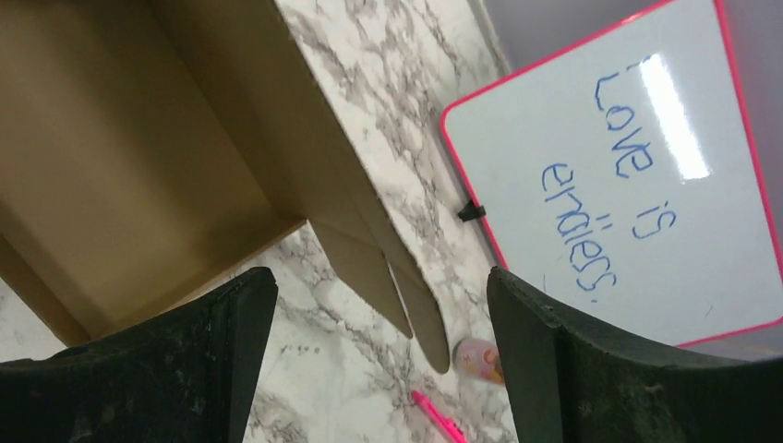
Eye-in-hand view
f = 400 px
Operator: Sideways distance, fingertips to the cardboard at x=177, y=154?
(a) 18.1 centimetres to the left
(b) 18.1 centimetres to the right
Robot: a
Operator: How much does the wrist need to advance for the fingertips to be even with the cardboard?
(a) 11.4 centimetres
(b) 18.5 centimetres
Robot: b
